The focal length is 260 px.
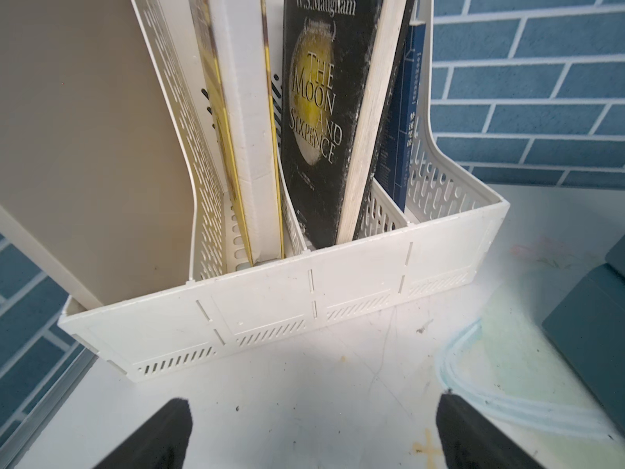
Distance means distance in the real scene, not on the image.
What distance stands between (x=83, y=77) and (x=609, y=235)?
501 mm

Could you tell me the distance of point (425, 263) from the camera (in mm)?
223

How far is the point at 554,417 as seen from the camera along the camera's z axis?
17.6 cm

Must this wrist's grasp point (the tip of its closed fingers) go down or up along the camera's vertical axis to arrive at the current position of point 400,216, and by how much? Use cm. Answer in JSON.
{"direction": "up", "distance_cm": 6.9}

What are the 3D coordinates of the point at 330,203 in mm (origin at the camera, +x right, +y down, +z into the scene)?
(18, -27, 264)

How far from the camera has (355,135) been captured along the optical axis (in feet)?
0.704

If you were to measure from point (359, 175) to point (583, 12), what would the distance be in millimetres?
297

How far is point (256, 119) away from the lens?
0.658 feet

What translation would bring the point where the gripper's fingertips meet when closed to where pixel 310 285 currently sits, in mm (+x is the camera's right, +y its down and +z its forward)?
(-2, -18, 112)

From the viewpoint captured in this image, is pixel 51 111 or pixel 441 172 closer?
pixel 51 111

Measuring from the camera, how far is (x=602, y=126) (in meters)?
0.335

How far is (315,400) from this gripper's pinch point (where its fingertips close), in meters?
0.125

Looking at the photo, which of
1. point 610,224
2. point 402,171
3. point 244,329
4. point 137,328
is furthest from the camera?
point 610,224

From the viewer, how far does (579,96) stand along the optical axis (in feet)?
1.066

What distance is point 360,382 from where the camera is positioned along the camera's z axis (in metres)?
0.204

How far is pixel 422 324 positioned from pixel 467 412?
6.68 inches

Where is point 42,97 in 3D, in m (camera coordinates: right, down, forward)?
(-0.148, -0.071, 0.150)

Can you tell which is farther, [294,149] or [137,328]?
[294,149]

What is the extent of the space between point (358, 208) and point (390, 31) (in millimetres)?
132

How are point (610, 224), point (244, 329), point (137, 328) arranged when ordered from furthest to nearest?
point (610, 224)
point (244, 329)
point (137, 328)

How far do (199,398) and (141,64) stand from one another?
26.5 cm

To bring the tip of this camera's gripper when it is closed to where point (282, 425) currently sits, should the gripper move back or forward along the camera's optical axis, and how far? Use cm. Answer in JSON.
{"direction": "forward", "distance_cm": 9.6}

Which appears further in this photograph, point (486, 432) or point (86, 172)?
point (86, 172)

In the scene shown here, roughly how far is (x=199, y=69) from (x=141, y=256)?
0.754 feet

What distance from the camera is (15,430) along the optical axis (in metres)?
0.241

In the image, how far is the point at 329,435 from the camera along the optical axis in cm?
18.1

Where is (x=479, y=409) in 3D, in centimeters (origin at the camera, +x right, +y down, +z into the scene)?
(12.2, 11.9, 18.4)
